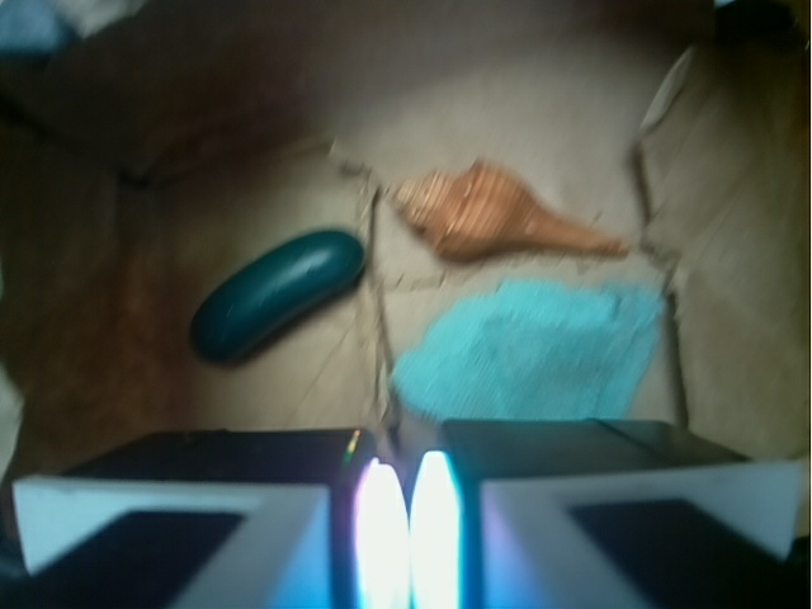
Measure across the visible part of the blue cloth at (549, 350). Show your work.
Actual size ≈ 8.5 cm
Edges: (412, 350), (652, 350)
Apparent size = 652 - 412 = 240 px
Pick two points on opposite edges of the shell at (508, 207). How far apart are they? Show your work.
Actual size ≈ 2.6 cm
Edges: (508, 172), (510, 249)
Apparent size = √((510 - 508)² + (249 - 172)²) = 77 px
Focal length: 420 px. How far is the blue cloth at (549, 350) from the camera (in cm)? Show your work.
Depth = focal length × actual size / apparent size = 420 × 8.5 / 240 = 14.9 cm
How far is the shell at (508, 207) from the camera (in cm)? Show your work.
Depth = focal length × actual size / apparent size = 420 × 2.6 / 77 = 14.2 cm
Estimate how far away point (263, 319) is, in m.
0.146
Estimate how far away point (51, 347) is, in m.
0.129
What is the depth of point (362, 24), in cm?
14.6
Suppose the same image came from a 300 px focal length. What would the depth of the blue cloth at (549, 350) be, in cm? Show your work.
Depth = focal length × actual size / apparent size = 300 × 8.5 / 240 = 10.6 cm
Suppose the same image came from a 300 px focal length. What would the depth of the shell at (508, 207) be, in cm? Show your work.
Depth = focal length × actual size / apparent size = 300 × 2.6 / 77 = 10.1 cm
